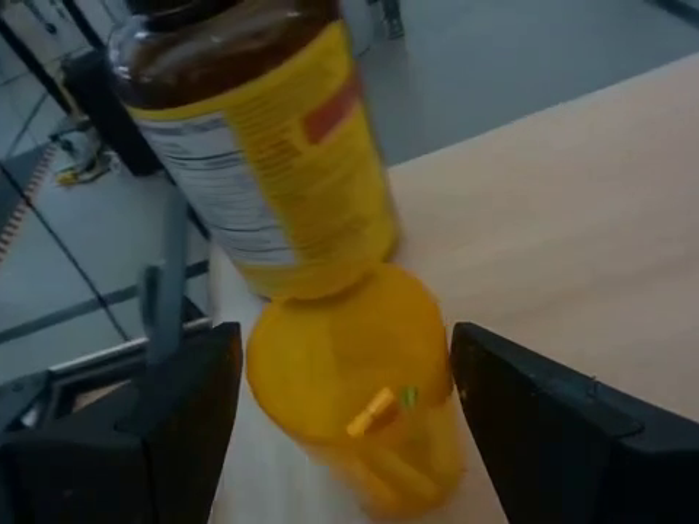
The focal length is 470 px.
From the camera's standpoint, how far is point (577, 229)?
0.591ft

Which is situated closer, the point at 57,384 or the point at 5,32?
the point at 57,384

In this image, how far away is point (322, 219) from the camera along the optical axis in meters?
0.156

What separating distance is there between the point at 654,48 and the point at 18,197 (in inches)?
131.86

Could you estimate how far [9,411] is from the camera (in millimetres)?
369

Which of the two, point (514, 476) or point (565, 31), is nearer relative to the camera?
point (514, 476)

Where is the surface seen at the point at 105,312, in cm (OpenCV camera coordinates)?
(-98.6, 20.3, 181.9)

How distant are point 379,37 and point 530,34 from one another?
0.821 m

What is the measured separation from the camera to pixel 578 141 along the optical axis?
21.0 centimetres

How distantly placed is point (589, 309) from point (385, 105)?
2174 millimetres

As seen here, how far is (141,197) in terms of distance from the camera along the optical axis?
7.524ft

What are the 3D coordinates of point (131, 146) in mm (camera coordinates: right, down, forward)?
(-1090, -580, 2271)

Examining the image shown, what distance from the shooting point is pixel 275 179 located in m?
0.140

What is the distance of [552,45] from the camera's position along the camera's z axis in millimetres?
2135

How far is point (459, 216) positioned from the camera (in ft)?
0.658

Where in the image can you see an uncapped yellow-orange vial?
(350, 393)

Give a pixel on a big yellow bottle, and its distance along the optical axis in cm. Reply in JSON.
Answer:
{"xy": [264, 146], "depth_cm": 13.1}

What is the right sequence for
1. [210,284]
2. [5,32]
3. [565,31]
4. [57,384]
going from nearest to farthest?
1. [210,284]
2. [57,384]
3. [565,31]
4. [5,32]

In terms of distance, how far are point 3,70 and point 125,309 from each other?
159.30 inches
